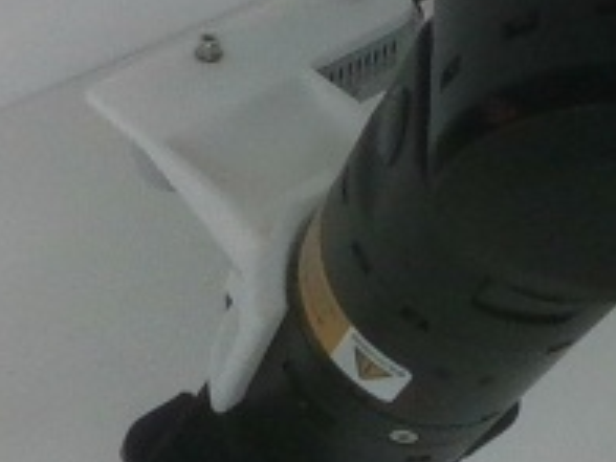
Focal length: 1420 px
[request] Please determine how far apart pixel column 271, row 369 and pixel column 11, row 77 are. In millimetres, please. Leave out the unit.
[reply] 443
[request] Please determine how far apart pixel column 265, row 183 and pixel column 391, row 275 are. In millimetres, please. Leave out the unit.
[reply] 58
[request] Please determine how far apart pixel column 39, row 441 and pixel column 149, row 80 are. In millimetres, please. Leave out the unit.
[reply] 290
